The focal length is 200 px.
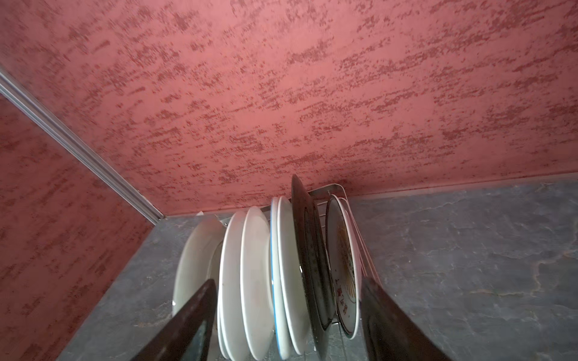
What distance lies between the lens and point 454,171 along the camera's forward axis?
0.42 metres

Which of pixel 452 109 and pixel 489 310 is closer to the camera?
pixel 489 310

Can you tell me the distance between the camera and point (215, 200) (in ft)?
2.22

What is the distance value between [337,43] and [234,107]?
226mm

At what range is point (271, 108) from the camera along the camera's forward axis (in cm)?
40.9

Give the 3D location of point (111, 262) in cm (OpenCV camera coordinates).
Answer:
(-58.0, 27.1, 67.7)

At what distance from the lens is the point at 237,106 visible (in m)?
0.42

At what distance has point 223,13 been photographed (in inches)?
12.55

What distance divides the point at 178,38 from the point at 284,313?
0.43 m

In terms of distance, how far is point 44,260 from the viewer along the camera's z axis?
544 millimetres

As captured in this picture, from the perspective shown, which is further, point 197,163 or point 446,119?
point 197,163

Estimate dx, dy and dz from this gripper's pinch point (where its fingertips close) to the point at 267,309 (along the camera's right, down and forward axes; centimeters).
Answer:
(-2.2, 11.0, 16.5)

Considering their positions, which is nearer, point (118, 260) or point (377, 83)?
point (377, 83)

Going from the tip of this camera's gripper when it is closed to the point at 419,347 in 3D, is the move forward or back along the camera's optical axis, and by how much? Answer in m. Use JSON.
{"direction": "back", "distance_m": 0.036}

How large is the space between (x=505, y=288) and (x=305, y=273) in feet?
1.01

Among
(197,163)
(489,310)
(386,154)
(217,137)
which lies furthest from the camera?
(197,163)

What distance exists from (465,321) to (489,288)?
0.06 m

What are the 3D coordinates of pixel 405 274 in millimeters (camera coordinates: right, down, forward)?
(204, 158, 345)

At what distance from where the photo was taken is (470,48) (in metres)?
0.29

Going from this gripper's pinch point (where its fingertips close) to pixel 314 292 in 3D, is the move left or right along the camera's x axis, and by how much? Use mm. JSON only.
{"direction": "right", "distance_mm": 32}

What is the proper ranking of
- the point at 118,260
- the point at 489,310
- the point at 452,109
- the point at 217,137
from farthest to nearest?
the point at 118,260 → the point at 217,137 → the point at 452,109 → the point at 489,310

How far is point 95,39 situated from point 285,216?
0.49 m

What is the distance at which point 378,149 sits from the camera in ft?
1.38

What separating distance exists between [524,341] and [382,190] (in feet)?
0.96

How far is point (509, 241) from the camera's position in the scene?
32.2 centimetres

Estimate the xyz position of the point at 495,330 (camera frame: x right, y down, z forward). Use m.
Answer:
(0.272, 0.188, 0.263)

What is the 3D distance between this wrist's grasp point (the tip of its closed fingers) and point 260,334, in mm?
201
